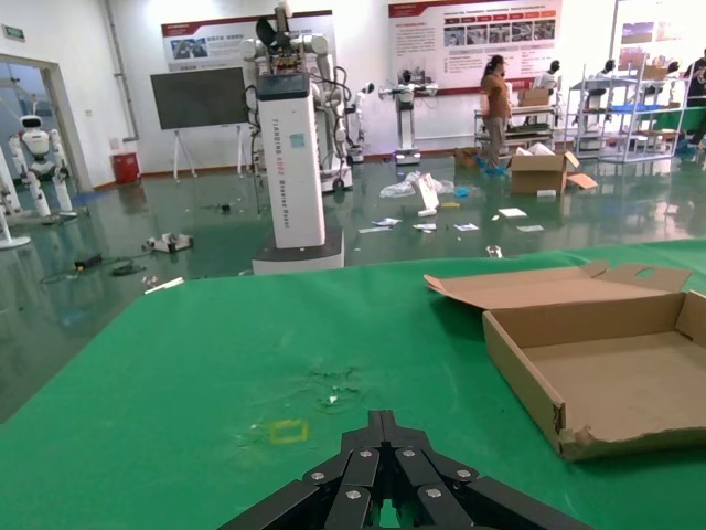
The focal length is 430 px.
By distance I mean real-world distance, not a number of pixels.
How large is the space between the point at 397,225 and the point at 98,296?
225.6 centimetres

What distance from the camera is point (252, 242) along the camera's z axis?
145.05 inches

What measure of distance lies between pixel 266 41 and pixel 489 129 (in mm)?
3642

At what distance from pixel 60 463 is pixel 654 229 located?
3.701 m

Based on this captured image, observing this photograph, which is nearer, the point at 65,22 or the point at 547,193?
the point at 547,193

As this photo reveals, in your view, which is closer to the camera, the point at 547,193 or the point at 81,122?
the point at 547,193

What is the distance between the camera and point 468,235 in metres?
3.279

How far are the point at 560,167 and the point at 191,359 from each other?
4341 millimetres

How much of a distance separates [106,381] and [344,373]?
0.297 metres

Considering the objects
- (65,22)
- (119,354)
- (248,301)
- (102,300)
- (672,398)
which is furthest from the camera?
(65,22)

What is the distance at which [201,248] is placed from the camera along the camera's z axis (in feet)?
11.806

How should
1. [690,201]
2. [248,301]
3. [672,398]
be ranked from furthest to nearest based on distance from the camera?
1. [690,201]
2. [248,301]
3. [672,398]

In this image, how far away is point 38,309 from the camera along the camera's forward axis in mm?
2720

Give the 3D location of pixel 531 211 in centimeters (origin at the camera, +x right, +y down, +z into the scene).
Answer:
(156.3, -44.3, 372.3)

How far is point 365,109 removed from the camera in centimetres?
605.7

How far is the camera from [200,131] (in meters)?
6.219

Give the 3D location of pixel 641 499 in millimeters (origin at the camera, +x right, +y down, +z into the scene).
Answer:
(220, 178, 323)

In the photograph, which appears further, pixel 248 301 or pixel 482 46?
pixel 482 46

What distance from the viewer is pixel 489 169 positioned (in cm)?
528.5

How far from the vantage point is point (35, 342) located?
2348 millimetres

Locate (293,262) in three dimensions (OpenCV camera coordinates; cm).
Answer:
(-27.7, -0.3, 214.4)

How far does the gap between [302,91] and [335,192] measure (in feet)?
8.867

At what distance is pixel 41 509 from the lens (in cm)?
36.3
